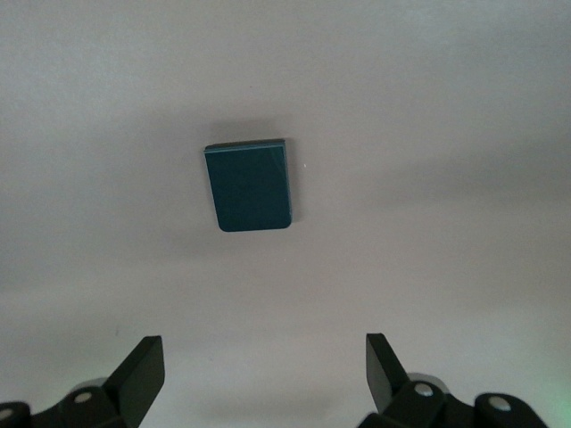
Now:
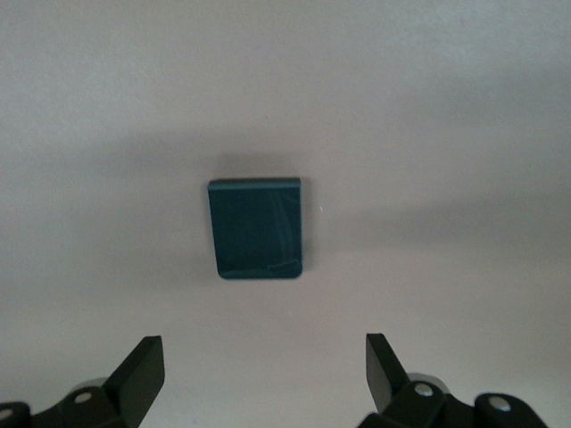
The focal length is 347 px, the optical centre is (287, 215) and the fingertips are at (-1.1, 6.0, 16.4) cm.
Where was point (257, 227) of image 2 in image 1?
[249, 184]
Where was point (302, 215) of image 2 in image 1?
[288, 172]
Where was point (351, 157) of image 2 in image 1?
[328, 118]
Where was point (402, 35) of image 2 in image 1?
[366, 4]
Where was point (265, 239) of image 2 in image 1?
[257, 194]
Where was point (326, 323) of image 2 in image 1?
[317, 267]
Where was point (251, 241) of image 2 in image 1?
[245, 196]
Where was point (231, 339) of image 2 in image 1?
[234, 285]
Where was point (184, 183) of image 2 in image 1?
[183, 149]
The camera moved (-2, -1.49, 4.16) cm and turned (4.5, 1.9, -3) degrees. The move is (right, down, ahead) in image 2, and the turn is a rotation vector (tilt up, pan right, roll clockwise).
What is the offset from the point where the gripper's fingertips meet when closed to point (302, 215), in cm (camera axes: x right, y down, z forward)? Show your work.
In image 1: (288, 172)
Lens distortion: small
With the camera's turn undone = (288, 172) rotated by (-4.5, -1.9, 3) degrees = (278, 199)
Shift in x = 278 - 302 = -24 px
Pixels from centre = 278 - 287 = -9 px
Depth = (focal length * move right - pixels from centre * move ahead) / shift = (347 * (-2) - (-9) * 4.16) / (-24) = (-694 - (-37.44)) / (-24) = -656.56 / (-24) = 27.4 cm
Right of the camera = (x - centre x) * depth / focal length = (302 - 287) * 27.4 / 347 = 1.2 cm
Down from the camera = (y - centre y) * depth / focal length = (215 - 215) * 27.4 / 347 = 0.0 cm
From the fingertips = (right, down, depth) - fingertips = (1.2, 0.0, 27.4) - (-1.1, 6.0, 16.4) = (2.3, -6.0, 11.0) cm
Between the fingers? no
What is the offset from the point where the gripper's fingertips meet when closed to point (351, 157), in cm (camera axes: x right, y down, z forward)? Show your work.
In image 1: (328, 118)
Lens distortion: small
With the camera's turn undone = (328, 118) rotated by (-4.5, -1.9, 3) degrees = (320, 149)
Shift in x = 320 - 351 = -31 px
Pixels from centre = 320 - 287 = 33 px
Depth = (focal length * move right - pixels from centre * move ahead) / shift = (347 * (-2) - 33 * 4.16) / (-31) = (-694 - 137.28) / (-31) = -831.28 / (-31) = 26.8 cm
Right of the camera = (x - centre x) * depth / focal length = (351 - 287) * 26.8 / 347 = 4.9 cm
Down from the camera = (y - centre y) * depth / focal length = (157 - 215) * 26.8 / 347 = -4.5 cm
From the fingertips = (right, down, depth) - fingertips = (4.9, -4.5, 26.8) - (-1.1, 6.0, 16.4) = (6.0, -10.5, 10.4) cm
Between the fingers? no
